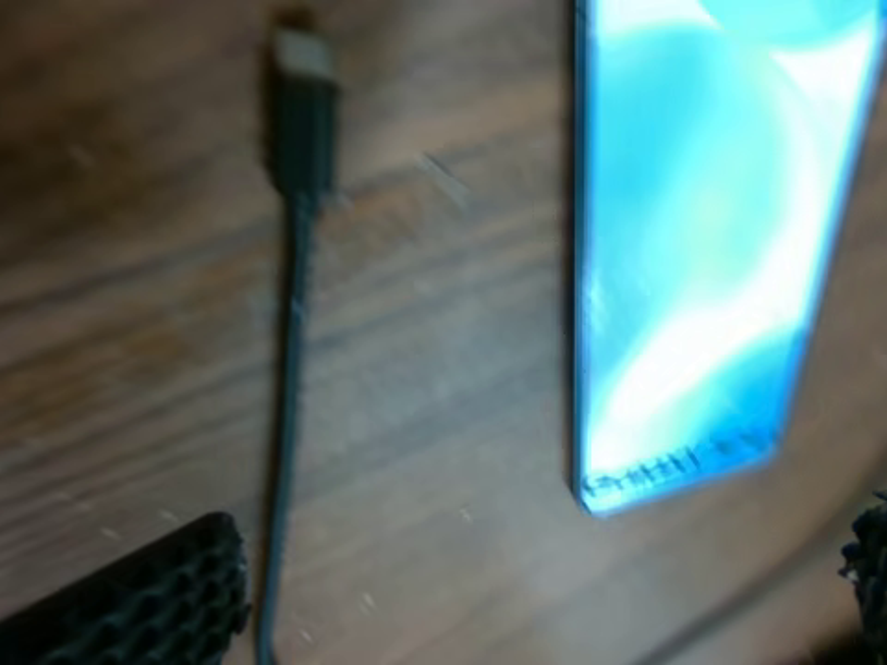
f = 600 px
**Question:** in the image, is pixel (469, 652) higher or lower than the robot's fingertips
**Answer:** lower

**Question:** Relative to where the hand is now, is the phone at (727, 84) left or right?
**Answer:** right

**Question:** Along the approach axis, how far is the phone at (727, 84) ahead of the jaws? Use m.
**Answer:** 0.071

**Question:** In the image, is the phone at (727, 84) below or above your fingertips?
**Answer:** above

